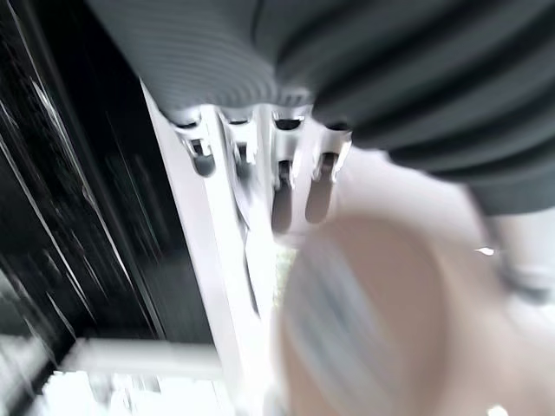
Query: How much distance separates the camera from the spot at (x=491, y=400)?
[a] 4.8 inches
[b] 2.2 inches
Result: [a]
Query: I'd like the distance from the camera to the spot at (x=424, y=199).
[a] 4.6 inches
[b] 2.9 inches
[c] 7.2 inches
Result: [c]
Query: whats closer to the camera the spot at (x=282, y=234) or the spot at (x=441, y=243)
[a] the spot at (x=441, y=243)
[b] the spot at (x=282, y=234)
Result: [a]
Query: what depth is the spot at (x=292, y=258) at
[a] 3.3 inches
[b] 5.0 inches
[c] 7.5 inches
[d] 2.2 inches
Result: [b]
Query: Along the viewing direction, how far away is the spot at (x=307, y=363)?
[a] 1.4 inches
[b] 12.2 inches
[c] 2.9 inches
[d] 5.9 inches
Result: [d]
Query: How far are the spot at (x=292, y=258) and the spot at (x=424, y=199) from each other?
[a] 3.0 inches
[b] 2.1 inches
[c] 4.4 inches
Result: [c]
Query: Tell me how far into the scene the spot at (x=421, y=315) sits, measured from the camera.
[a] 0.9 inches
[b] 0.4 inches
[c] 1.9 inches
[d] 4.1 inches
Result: [d]
